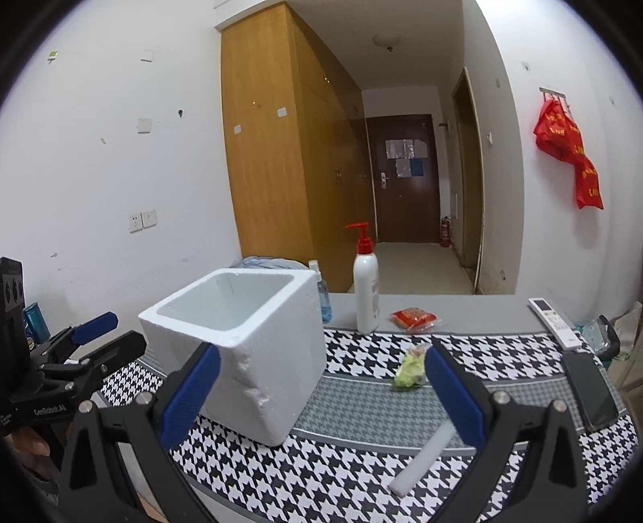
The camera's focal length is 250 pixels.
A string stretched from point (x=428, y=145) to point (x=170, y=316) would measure 3.9m.
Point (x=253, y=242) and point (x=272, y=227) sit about 0.2m from each other.
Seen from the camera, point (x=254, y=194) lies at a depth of 1.6m.
